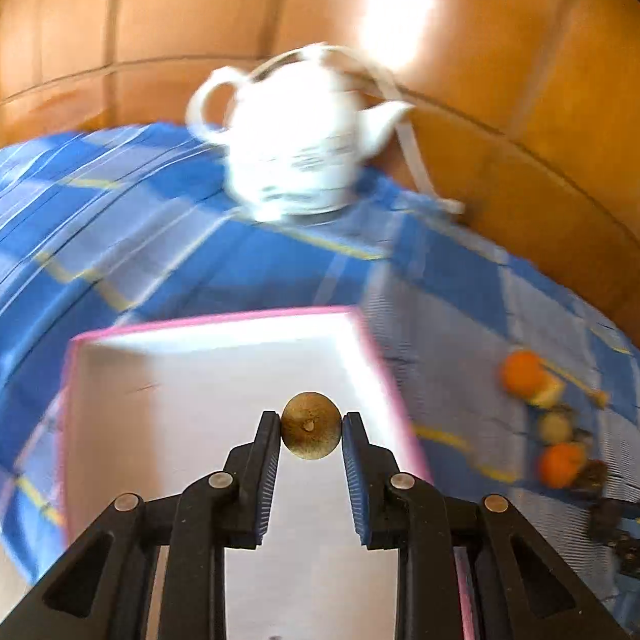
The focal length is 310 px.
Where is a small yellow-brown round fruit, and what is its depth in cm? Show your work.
Location: (310, 419)
Edge pixels: (311, 392), (311, 459)
Apparent size = 459 - 392 = 67 px
True size ≈ 2.6 cm
Depth = focal length × true size / apparent size = 310 × 2.6 / 67 = 12.0 cm
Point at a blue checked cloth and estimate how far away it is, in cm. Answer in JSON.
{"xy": [64, 235], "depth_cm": 23.4}
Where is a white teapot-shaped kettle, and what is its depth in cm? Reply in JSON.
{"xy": [299, 139], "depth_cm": 24.9}
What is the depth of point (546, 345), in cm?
29.9
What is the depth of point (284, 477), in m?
0.166
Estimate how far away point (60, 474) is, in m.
0.112
